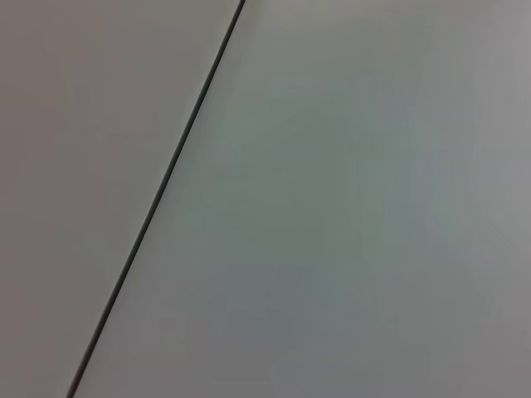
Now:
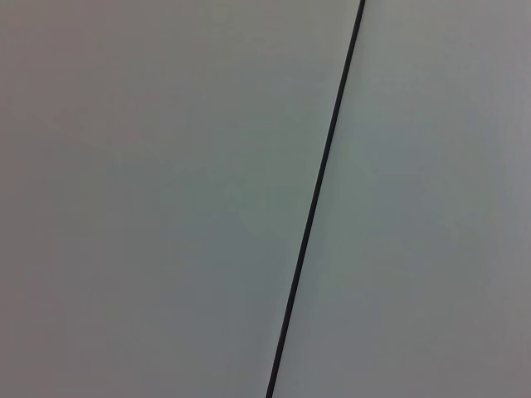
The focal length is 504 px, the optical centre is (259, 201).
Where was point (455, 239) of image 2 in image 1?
[265, 321]
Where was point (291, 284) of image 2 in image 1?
[88, 356]
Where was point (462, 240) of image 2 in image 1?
[272, 323]
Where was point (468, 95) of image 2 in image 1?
[299, 181]
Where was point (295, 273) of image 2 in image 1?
[95, 343]
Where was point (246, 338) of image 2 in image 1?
out of view
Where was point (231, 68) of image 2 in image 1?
[63, 111]
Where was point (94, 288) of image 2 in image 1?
out of view
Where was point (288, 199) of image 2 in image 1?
[102, 260]
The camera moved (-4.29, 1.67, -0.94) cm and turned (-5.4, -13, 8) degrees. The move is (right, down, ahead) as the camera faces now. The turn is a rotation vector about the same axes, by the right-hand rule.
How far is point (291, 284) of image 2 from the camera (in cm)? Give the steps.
Match in image 1: (88, 356)
Lens distortion: small
Without the rotation = (88, 356) rotated by (5.4, 13, -8) degrees = (229, 313)
Disparity in x = 229 − 291 = -62 px
Pixels from centre = 229 − 259 = -30 px
Depth = (focal length × move right − pixels from centre × move ahead) / disparity = (504 × (-4.29) − (-30) × (-0.94)) / (-62) = (-2162.16 − 28.2) / (-62) = -2190.36 / (-62) = 35.3 cm
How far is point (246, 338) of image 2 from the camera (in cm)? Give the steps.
Match in image 1: out of view, so can't triangulate
Depth by eye ≈ 34.5 cm
